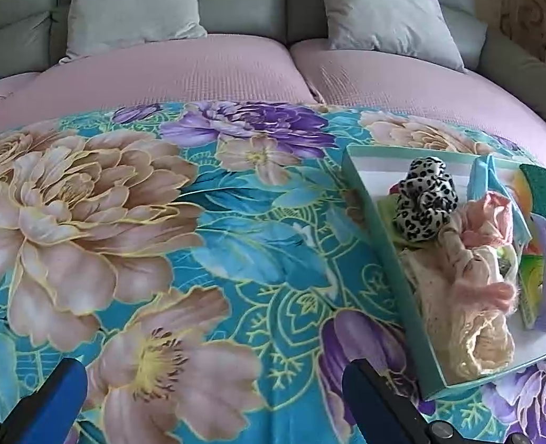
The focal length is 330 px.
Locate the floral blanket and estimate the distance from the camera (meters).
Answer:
(87, 236), 0.241 meters

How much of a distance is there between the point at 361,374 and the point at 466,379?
0.118m

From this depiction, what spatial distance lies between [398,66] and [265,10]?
45.3 centimetres

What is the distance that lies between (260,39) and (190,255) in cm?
78.2

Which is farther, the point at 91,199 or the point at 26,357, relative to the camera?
the point at 91,199

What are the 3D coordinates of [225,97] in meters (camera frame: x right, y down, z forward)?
(-0.064, -0.191, 0.465)

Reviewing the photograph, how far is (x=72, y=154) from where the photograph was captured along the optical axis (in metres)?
0.328

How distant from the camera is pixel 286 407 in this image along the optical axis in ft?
0.535

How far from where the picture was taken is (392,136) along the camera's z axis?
0.392m

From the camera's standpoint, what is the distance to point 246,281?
22.2 cm

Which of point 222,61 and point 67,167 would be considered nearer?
point 67,167

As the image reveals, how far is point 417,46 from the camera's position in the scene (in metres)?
0.721

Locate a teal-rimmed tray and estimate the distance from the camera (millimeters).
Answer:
[372, 203], 249 millimeters

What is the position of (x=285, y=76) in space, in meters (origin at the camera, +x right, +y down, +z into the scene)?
(0.032, -0.270, 0.564)

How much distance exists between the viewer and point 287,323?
0.203 m

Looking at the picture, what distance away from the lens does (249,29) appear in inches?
33.93

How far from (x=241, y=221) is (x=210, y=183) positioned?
5.9cm

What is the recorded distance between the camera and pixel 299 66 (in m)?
0.726

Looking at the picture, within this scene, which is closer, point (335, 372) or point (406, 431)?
point (406, 431)
